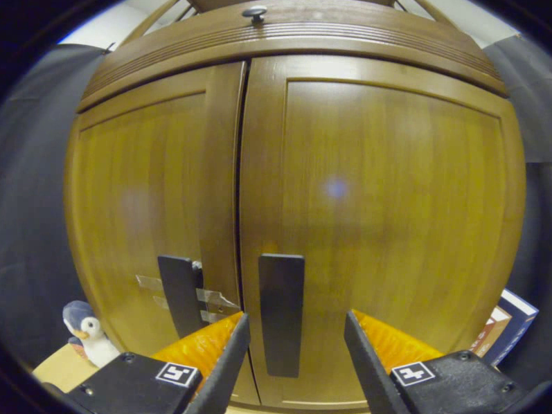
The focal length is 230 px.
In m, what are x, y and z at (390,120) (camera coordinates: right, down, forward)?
(0.085, -0.079, 0.142)

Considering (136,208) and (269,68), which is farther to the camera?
(136,208)

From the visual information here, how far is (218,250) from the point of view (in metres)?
0.180

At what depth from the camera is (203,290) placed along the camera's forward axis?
0.186 meters

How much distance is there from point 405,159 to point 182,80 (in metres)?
0.214

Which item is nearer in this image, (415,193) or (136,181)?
(415,193)

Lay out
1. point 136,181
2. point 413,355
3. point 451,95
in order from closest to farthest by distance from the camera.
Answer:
point 413,355 < point 451,95 < point 136,181

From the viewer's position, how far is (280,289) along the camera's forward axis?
0.142 meters

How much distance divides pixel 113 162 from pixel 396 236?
0.934ft

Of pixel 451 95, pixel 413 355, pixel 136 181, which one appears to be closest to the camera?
pixel 413 355

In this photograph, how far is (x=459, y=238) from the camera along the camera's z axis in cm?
13.8

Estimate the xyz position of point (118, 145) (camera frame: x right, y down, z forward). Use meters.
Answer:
(-0.172, -0.080, 0.186)

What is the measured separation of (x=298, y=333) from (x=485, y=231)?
0.197m

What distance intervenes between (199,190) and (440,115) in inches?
8.47

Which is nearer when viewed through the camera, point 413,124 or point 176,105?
point 413,124

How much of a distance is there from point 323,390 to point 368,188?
28.4cm

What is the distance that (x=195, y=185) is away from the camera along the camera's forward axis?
177mm

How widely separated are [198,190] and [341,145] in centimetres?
12.0

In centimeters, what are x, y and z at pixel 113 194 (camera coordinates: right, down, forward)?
(-17.8, -2.1, 19.3)

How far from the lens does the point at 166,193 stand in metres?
0.183

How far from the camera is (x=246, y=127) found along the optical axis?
0.535ft

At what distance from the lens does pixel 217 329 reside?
117mm

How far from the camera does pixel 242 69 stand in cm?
16.0
